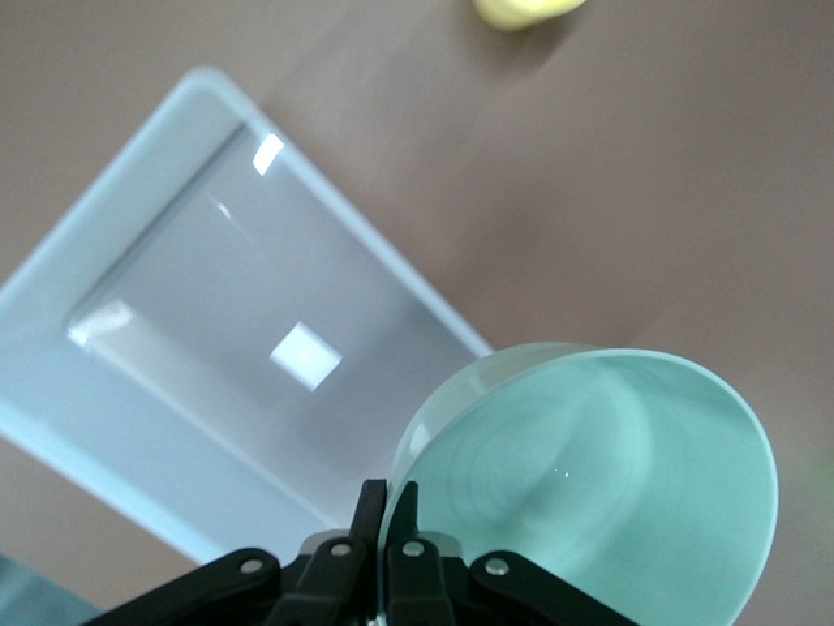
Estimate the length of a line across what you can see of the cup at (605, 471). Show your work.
True size ≈ 12.2 cm
Edge pixels: (422, 406), (772, 530)
Size in the image = √((772 − 422)² + (530 − 406)²) = 371 px
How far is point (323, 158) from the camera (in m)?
0.36
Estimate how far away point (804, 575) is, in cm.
52.8
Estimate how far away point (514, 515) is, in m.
0.20
